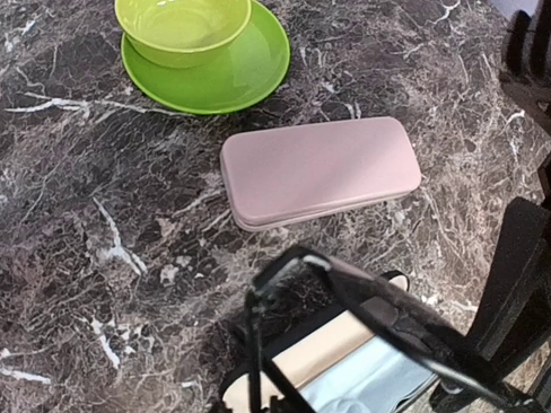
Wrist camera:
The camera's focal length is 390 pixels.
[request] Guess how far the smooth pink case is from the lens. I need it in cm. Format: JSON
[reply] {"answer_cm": 28.4}
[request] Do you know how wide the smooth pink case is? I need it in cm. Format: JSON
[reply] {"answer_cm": 7.2}
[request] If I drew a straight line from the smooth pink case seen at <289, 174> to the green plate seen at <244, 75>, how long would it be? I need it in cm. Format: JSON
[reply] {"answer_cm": 10.8}
